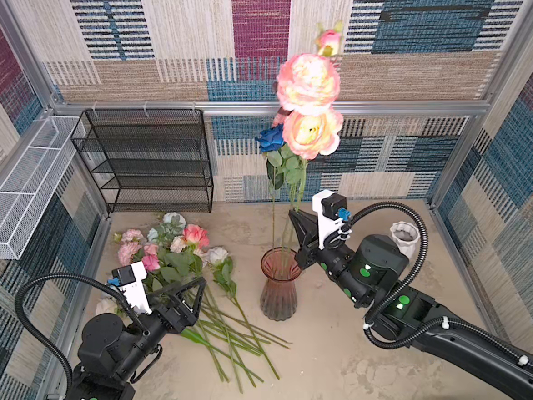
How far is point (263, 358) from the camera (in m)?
0.87
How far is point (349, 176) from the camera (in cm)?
121.5
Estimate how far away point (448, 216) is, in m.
1.22
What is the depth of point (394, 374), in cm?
85.6
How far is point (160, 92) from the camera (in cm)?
94.8
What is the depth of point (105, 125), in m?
1.02
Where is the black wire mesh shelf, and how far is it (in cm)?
(142, 160), 112.7 cm
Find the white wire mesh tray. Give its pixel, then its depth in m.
(35, 173), 0.834 m
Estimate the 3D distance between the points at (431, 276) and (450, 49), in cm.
62.1
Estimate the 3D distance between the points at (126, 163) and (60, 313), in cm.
50.0
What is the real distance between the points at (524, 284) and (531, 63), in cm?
54.4
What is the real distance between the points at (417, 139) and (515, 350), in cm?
81.8
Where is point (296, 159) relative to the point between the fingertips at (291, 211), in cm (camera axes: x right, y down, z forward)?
2.2, -12.0, 10.6
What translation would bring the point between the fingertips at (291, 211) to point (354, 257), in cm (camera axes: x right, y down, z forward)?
8.0, 7.8, -13.8
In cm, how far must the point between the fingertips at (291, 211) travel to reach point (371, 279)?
21.1
